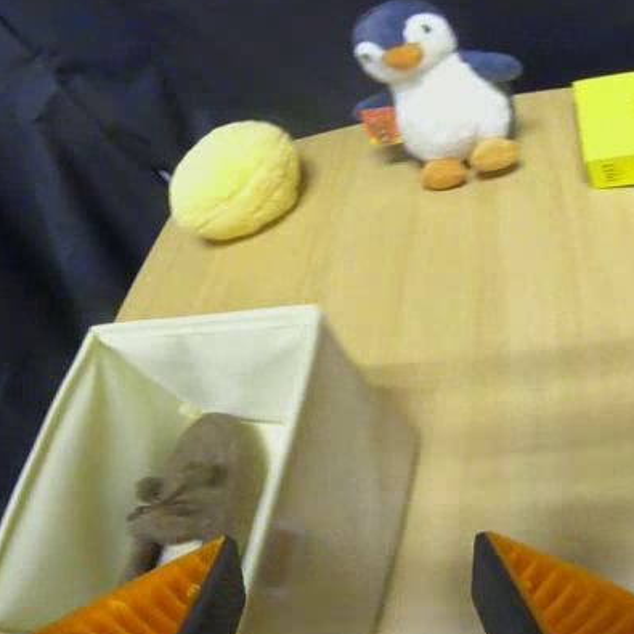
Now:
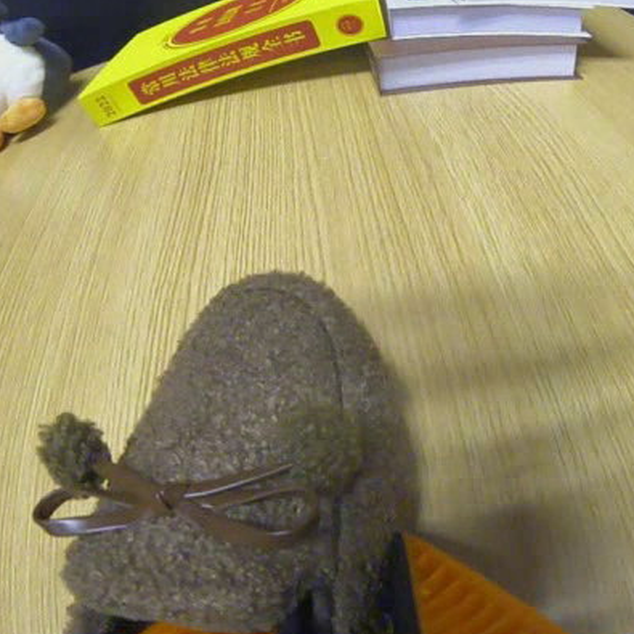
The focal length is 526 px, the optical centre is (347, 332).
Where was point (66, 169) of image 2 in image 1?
[601, 233]
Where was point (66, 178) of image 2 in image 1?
[610, 245]
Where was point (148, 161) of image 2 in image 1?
out of view
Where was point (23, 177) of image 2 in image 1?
[541, 229]
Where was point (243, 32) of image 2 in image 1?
out of view
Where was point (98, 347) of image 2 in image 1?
out of view
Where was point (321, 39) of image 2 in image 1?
out of view
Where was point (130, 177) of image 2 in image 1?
out of view
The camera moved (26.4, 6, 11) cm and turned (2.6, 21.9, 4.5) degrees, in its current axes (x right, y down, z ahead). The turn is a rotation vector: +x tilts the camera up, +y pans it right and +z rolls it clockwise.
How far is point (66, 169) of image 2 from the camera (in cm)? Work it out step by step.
Match in image 1: (601, 233)
Lens distortion: too large to triangulate
Depth by eye ~ 35.5 cm
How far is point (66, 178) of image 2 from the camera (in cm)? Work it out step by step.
Match in image 1: (610, 245)
Lens distortion: too large to triangulate
Depth by eye ~ 34.6 cm
